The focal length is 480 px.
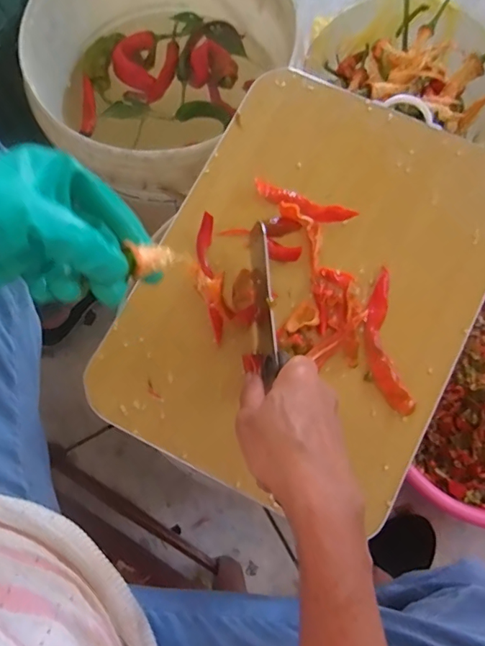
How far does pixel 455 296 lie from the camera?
0.455 meters

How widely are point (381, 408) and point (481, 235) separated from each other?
193 millimetres

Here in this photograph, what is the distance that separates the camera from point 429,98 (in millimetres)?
627

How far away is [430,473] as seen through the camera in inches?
26.64

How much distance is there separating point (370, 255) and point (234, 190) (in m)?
0.146

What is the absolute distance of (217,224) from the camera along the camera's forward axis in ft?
1.554

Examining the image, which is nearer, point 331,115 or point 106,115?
point 331,115

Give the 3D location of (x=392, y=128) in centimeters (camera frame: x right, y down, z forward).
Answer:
(14.8, -19.1, 50.3)

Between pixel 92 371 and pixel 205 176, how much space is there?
22.1 cm

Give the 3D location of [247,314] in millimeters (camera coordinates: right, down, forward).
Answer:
(4, -7, 445)

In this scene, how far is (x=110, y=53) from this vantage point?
674 mm

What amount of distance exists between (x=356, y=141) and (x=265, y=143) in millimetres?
90

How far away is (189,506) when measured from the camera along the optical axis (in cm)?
73.5

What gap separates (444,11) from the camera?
2.064 ft

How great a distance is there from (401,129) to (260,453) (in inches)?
14.79

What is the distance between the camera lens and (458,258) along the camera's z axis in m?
0.468

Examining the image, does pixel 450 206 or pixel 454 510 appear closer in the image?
pixel 450 206

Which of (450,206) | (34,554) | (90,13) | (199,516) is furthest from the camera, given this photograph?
(199,516)

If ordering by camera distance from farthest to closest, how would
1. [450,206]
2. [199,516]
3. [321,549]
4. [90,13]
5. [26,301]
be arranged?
[199,516], [90,13], [450,206], [26,301], [321,549]

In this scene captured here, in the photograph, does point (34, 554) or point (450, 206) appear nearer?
point (34, 554)

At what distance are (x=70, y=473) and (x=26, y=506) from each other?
413 millimetres

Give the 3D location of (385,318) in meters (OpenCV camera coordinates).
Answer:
(0.131, -0.003, 0.450)

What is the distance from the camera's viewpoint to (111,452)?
2.509 feet
